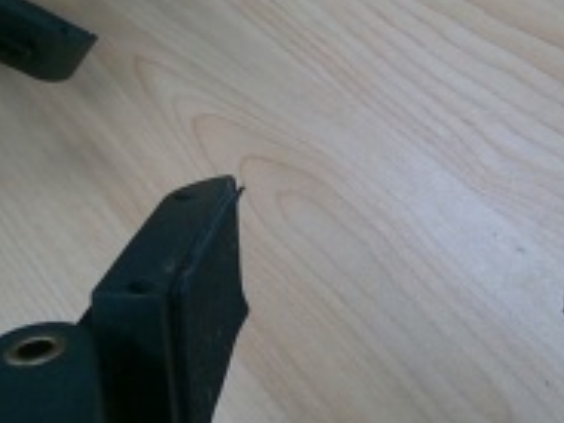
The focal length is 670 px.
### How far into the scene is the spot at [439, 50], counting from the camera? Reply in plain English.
Its depth is about 248mm.

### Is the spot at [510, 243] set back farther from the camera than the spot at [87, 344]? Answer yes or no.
yes

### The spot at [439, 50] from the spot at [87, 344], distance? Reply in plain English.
Roughly 208mm.

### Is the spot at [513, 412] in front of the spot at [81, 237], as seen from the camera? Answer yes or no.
yes

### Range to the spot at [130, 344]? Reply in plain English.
Estimated at 74mm.

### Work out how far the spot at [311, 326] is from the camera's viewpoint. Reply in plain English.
Maybe 201mm.

